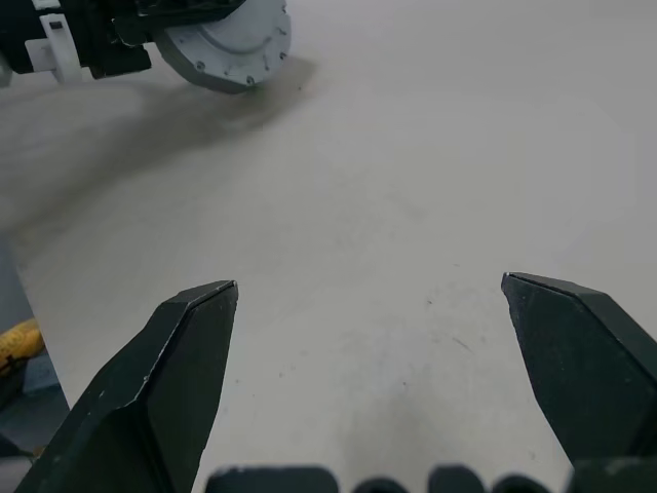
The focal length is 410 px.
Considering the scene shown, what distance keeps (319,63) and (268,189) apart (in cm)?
16.2

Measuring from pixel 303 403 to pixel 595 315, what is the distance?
4.59 inches

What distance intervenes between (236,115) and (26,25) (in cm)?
12.8

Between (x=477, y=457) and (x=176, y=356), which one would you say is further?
(x=477, y=457)

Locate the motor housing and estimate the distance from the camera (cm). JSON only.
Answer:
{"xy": [230, 41], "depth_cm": 25.3}

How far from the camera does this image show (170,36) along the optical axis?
23.2 centimetres

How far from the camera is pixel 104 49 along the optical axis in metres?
0.224

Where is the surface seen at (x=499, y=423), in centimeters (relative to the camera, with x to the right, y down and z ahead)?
(6.7, 6.8, 15.2)

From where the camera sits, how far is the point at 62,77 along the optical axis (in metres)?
0.216

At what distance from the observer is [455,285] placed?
19.2cm

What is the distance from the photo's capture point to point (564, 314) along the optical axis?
0.080 metres

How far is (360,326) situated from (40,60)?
8.43 inches

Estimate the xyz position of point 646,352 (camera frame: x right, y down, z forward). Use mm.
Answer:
(52, 17, 64)

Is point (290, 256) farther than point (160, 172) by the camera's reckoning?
No

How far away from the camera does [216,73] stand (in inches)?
9.98

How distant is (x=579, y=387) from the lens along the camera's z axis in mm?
74

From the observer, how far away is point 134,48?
0.233m

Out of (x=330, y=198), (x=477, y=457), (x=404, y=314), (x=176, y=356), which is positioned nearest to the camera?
(x=176, y=356)
